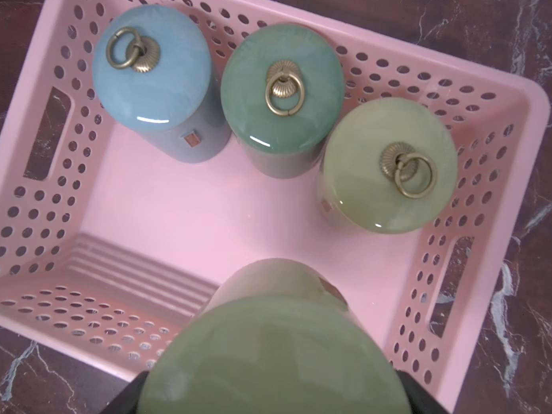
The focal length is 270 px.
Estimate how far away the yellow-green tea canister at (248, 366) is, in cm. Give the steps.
Real size ~ 6.5 cm
Opposite edges: (154, 366), (391, 366)
Size in pixels = 391 - 154 = 237 px
Depth = focal length * real size / size in pixels = 270 * 6.5 / 237 = 7.4 cm
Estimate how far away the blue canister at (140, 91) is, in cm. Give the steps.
Real size ~ 7.6 cm
Opposite edges: (100, 102), (212, 73)
Size in pixels = sqrt((212 - 100)**2 + (102 - 73)**2) = 116 px
Depth = focal length * real size / size in pixels = 270 * 7.6 / 116 = 17.7 cm
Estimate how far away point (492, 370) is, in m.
0.242
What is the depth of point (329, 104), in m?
0.167
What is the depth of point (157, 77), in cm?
16.9
